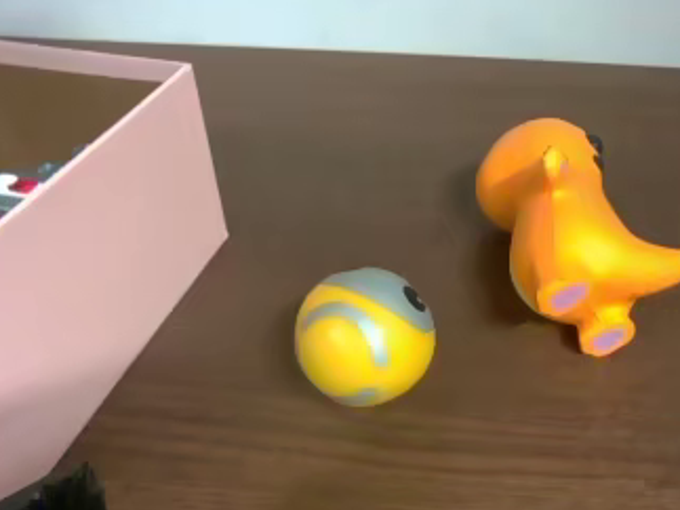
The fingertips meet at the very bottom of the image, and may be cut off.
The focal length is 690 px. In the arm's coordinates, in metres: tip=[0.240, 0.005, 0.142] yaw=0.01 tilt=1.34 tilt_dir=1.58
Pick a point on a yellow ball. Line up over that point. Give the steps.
Yellow ball: at (365, 338)
Spot straight below the gripper: below the picture
Gap right in the picture: about -0.027 m
Gap up in the picture: about 0.144 m
Picture right, in the arm's axes = (cos(yaw), sin(yaw)) = (cos(0.01), sin(0.01)) = (1.000, 0.010)
Picture up, in the arm's axes = (-sin(yaw), cos(yaw)) = (-0.010, 1.000)
Move = gap right * picture right + gap up * picture up = -0.027 * (1.000, 0.010) + 0.144 * (-0.010, 1.000) = (-0.028, 0.144) m
Target = tip + move = (0.240, 0.005) + (-0.028, 0.144) = (0.212, 0.149) m
Distance to move = sqrt((-0.028)^2 + 0.144^2) = 0.147 m
Lined up to begin with (within 0.02 m)? 0.147 >= 0.02, so no
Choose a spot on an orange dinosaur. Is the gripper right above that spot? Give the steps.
Orange dinosaur: at (584, 266)
Spot straight below the gripper: below the picture
Gap right in the picture: about 0.068 m
Gap up in the picture: about 0.185 m
Picture right, in the arm's axes = (cos(yaw), sin(yaw)) = (cos(0.01), sin(0.01)) = (1.000, 0.010)
Picture up, in the arm's axes = (-sin(yaw), cos(yaw)) = (-0.010, 1.000)
Move = gap right * picture right + gap up * picture up = 0.068 * (1.000, 0.010) + 0.185 * (-0.010, 1.000) = (0.066, 0.186) m
Target = tip + move = (0.240, 0.005) + (0.066, 0.186) = (0.306, 0.191) m
Distance to move = sqrt(0.066^2 + 0.186^2) = 0.197 m
Lined up (within 0.02 m)? 0.197 >= 0.02, so no
